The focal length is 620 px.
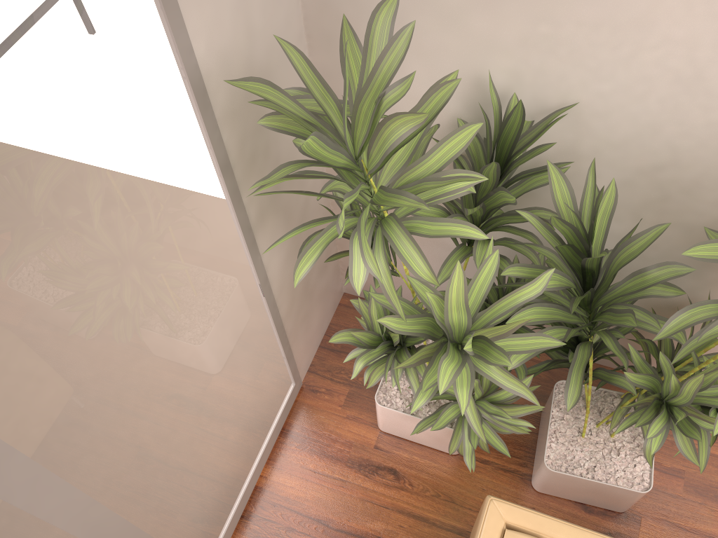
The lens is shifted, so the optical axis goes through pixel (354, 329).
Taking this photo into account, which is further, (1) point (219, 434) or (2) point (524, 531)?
(1) point (219, 434)

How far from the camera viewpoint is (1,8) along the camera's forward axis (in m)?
1.02

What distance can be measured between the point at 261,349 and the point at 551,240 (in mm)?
1213

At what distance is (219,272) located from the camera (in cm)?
198

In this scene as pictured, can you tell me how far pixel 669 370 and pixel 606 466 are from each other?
1027 millimetres

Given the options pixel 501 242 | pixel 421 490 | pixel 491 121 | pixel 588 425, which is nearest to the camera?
pixel 491 121

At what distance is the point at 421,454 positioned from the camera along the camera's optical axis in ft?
9.57

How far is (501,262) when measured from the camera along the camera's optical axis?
210 centimetres

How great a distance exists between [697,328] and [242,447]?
198 centimetres

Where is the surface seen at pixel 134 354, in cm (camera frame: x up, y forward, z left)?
(-7, 166, 59)

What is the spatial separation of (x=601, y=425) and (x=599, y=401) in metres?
0.11

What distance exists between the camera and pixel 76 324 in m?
1.41

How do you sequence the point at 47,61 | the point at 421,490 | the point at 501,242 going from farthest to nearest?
the point at 421,490, the point at 501,242, the point at 47,61

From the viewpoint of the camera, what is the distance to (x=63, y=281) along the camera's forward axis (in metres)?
1.33

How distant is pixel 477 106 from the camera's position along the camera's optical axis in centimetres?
209

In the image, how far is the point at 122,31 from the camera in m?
1.29

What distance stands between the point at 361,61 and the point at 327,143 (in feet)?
0.93

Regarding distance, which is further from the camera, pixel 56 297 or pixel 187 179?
pixel 187 179

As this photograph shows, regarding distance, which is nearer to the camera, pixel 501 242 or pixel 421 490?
pixel 501 242

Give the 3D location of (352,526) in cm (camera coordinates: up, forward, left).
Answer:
(-88, 277, 1)

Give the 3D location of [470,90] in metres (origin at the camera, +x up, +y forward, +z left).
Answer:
(0.79, 2.04, -0.38)

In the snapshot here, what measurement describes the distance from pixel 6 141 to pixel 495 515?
1.66 meters

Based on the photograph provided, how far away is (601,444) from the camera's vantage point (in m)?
2.59
